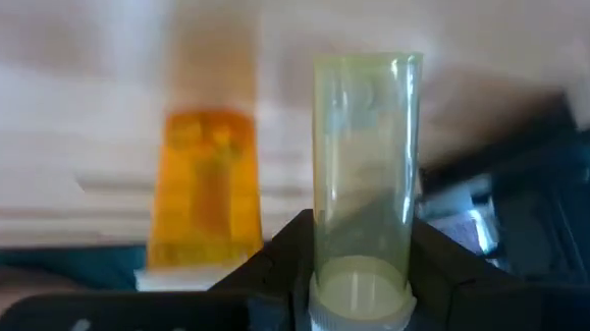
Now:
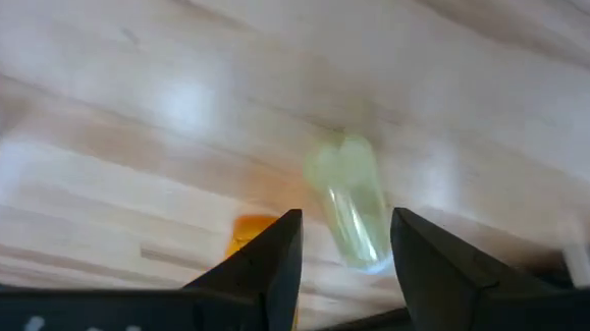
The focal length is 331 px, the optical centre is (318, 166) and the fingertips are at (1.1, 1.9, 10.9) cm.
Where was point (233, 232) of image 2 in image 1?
[165, 133]
